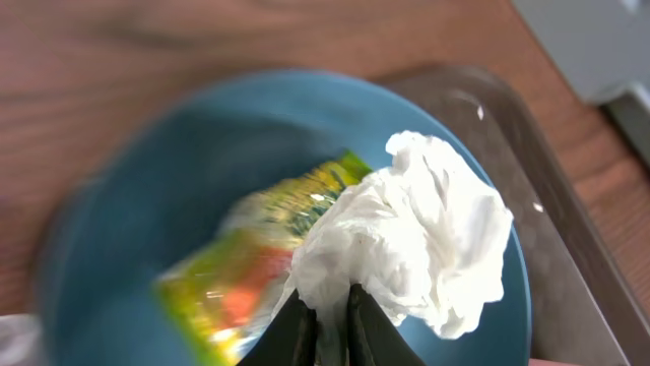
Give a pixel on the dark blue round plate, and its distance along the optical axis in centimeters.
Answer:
[132, 203], 15.3 centimeters

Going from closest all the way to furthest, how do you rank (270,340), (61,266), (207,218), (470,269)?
(270,340)
(470,269)
(61,266)
(207,218)

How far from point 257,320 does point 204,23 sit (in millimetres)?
191

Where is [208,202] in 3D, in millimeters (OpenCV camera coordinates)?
(-66, 10, 182)

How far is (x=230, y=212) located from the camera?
7.30 inches

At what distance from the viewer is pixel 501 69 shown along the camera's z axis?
0.249 m

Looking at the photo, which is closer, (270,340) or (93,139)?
(270,340)

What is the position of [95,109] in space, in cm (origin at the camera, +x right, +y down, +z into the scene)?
(-13.9, -4.5, 19.6)

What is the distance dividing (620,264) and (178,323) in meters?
0.273

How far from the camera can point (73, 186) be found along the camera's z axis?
0.182m

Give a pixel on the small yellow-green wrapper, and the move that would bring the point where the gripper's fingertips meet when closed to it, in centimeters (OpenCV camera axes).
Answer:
(244, 265), offset (-4.0, 0.6, 6.6)

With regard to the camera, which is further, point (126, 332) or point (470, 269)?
point (126, 332)

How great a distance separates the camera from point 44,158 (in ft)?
0.604

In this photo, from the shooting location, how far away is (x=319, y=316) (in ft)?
0.259

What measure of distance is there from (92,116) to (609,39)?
33.4cm

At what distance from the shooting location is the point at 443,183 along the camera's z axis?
0.089 m

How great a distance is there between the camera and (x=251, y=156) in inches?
7.39

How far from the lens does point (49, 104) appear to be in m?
0.192
